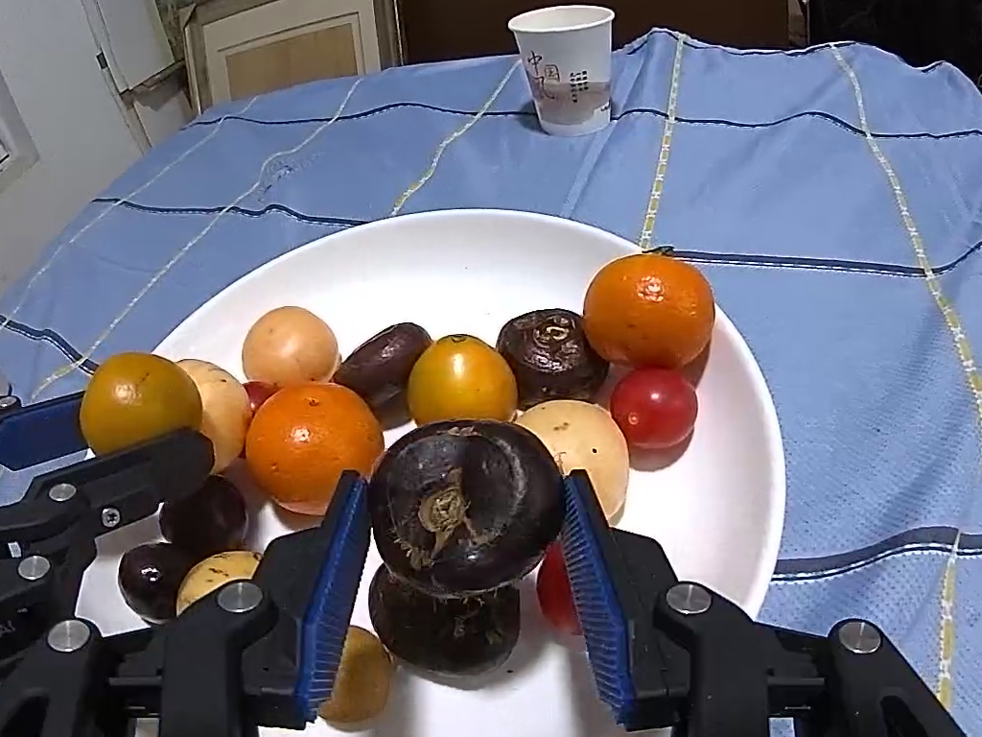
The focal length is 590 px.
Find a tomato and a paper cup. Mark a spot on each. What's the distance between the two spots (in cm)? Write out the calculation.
Tomato: pixel (652, 404), depth ≈ 18.1 cm
Paper cup: pixel (567, 40), depth ≈ 34.8 cm
Offset in the image plane ≈ 21.5 cm
Depth offset = 34.8 - 18.1 = 16.7 cm
Straight-line distance = √(offset in the image plane² + depth offset²) = √(21.5² + 16.7²) = 27.2 cm
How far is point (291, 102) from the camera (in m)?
0.582
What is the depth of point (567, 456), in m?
0.168
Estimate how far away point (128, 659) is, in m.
0.065
